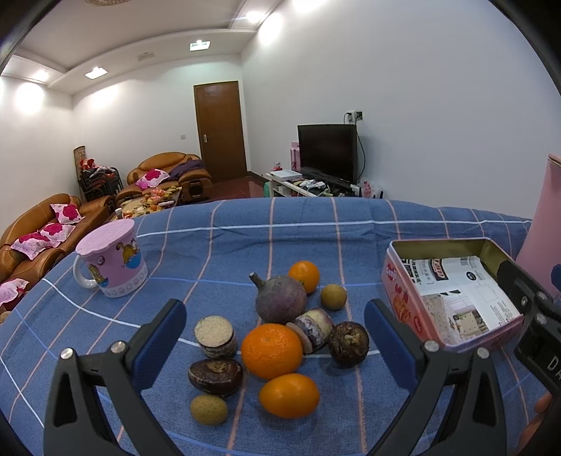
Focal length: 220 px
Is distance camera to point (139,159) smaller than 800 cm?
yes

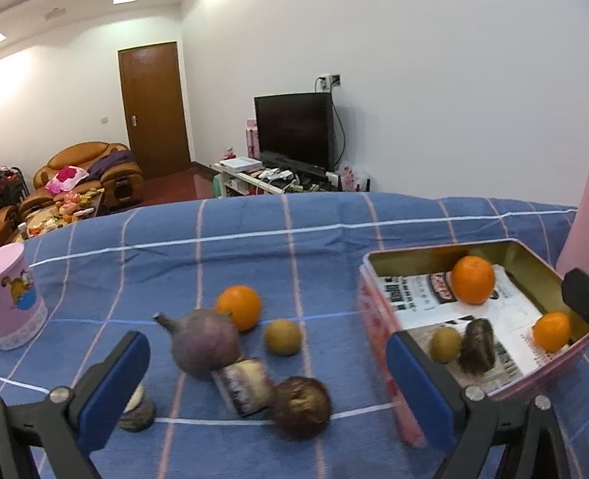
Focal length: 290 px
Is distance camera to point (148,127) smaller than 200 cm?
no

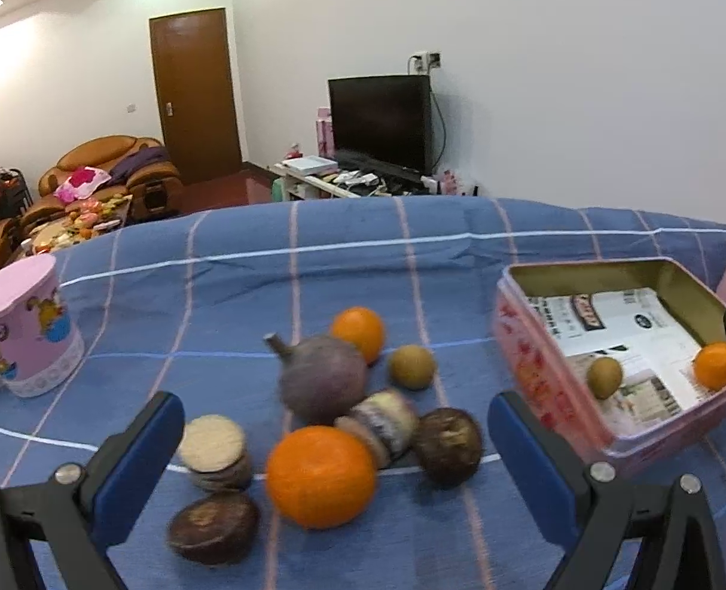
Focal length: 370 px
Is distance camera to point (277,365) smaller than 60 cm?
yes

